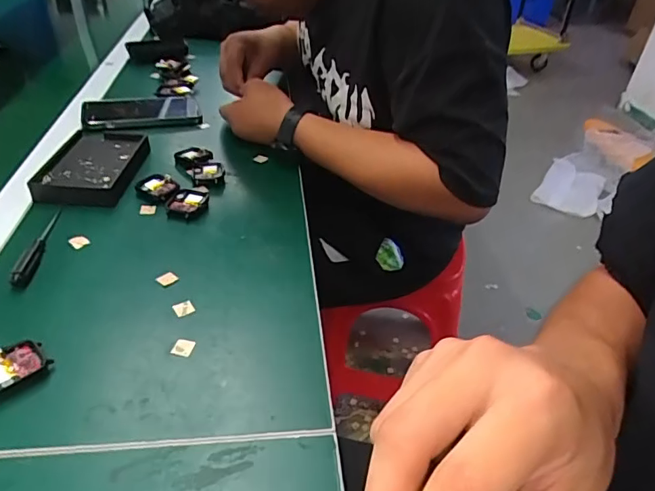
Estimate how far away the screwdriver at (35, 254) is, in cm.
46.3
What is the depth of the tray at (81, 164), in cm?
57.8
